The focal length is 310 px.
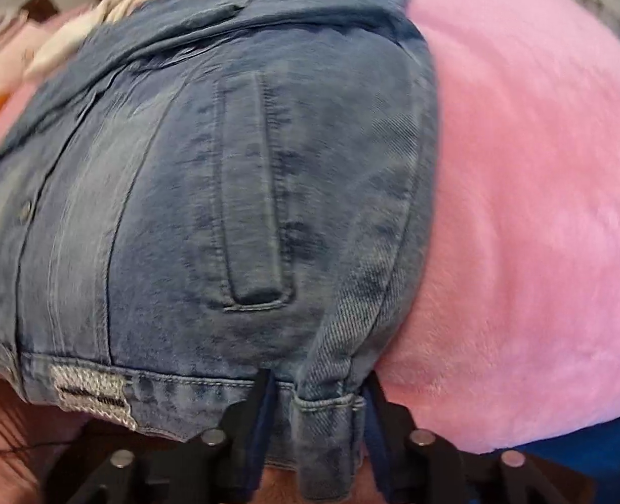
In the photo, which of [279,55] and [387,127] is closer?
[387,127]

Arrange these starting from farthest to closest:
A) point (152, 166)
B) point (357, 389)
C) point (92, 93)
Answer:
point (92, 93) > point (152, 166) > point (357, 389)

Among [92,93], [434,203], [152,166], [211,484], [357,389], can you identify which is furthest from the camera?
[92,93]

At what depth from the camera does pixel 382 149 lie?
0.123m

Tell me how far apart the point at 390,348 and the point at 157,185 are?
124mm

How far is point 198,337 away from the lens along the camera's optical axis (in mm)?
113

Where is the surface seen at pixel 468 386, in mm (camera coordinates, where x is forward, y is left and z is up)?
(96, -59, -48)

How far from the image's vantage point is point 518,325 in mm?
94

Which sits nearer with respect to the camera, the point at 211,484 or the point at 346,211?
the point at 211,484

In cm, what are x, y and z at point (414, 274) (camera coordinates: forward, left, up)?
(10.5, -3.7, -0.7)

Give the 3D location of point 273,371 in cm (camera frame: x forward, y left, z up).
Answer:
(10.5, 1.3, -4.2)

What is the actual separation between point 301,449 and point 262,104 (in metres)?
0.151

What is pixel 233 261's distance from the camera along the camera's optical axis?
0.379 ft

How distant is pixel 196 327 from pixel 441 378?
9.4 centimetres

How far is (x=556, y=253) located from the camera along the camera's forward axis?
3.90 inches

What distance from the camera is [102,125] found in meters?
0.184

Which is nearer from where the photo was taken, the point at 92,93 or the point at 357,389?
the point at 357,389

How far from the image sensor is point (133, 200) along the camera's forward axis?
0.135m

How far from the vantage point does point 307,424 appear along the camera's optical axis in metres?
0.090

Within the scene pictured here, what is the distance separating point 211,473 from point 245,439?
1.4cm

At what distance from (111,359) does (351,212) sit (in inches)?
4.99

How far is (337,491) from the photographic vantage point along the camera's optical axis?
0.092 meters

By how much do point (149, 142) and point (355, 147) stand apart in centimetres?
11.0
